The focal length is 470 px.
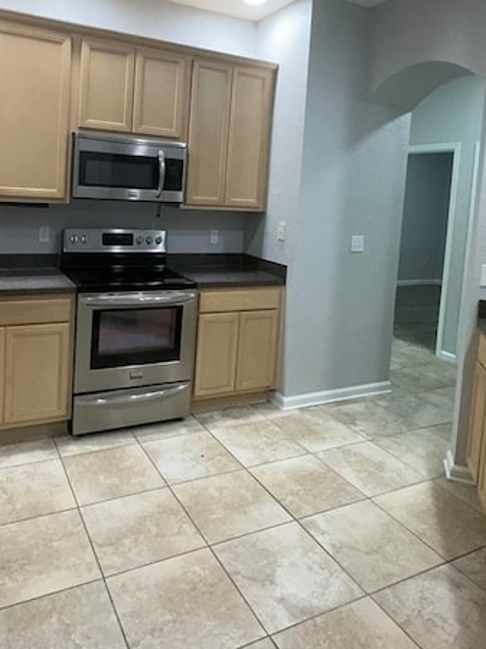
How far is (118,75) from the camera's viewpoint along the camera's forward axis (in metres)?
2.70

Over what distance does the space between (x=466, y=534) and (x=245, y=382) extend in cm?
150

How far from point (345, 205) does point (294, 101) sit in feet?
2.75

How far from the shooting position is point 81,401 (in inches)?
114

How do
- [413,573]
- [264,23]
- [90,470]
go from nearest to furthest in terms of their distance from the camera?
1. [413,573]
2. [90,470]
3. [264,23]

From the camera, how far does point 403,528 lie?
253 cm

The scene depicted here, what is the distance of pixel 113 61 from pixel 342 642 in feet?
10.0

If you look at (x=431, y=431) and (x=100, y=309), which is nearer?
(x=100, y=309)

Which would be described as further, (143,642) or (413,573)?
(413,573)

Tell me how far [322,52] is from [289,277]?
1.58 m

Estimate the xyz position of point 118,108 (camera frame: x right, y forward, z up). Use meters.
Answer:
(-0.81, 2.76, 1.42)

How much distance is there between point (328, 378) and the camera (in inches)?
149

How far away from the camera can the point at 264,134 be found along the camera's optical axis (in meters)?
3.35

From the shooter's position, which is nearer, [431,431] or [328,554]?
[328,554]

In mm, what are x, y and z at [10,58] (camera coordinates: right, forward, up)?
(-1366, 2365, 1565)

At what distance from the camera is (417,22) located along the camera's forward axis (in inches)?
109

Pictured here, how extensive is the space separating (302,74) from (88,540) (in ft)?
9.71

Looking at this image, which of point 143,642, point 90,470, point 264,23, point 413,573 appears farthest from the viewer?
point 264,23

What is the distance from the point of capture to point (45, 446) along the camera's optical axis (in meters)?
2.88

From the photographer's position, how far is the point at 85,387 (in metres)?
2.89

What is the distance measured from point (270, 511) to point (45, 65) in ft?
9.00

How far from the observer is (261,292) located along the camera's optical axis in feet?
11.0

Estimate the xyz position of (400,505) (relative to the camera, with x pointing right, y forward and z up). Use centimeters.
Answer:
(77, 270, -84)
